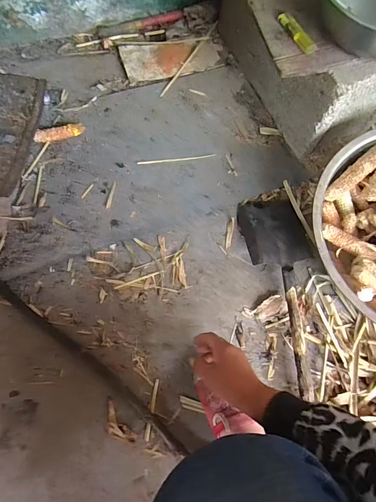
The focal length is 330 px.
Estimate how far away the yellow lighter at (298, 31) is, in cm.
49.9
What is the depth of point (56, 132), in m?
0.674
